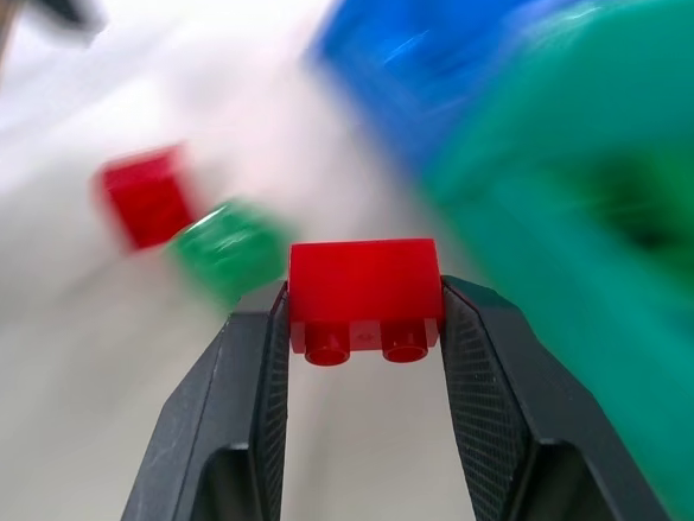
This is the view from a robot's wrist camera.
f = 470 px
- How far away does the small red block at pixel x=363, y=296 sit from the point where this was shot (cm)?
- 9.4cm
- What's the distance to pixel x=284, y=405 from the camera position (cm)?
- 8.3cm
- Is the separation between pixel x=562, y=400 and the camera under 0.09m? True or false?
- true
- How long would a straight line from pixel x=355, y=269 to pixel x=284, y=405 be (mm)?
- 30mm
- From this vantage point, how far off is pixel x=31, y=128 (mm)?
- 280mm
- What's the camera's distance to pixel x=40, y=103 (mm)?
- 300mm
